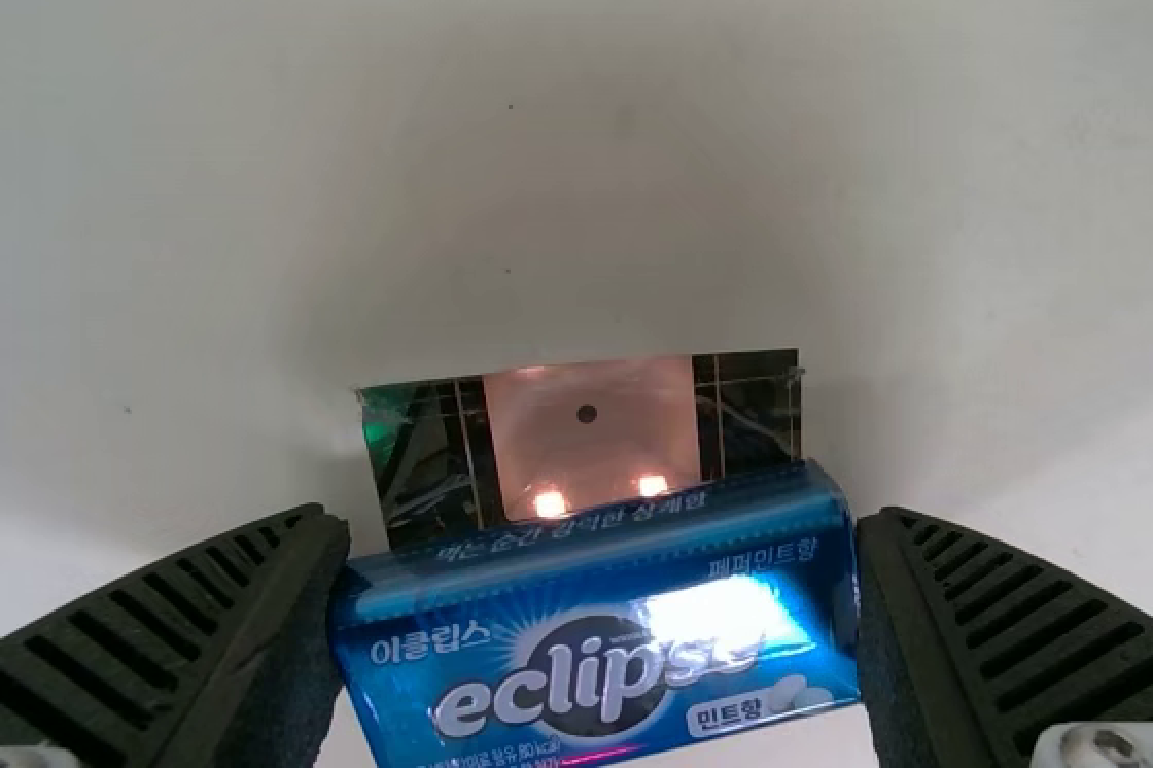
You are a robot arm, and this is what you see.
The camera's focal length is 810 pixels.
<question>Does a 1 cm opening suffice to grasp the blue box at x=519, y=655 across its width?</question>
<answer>no</answer>
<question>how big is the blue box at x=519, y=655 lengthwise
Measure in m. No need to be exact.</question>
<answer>In the real world, the longest dimension of the blue box at x=519, y=655 is about 0.07 m.</answer>
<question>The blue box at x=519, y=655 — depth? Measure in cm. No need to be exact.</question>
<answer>The blue box at x=519, y=655 lies at roughly 11 cm from the camera.</answer>
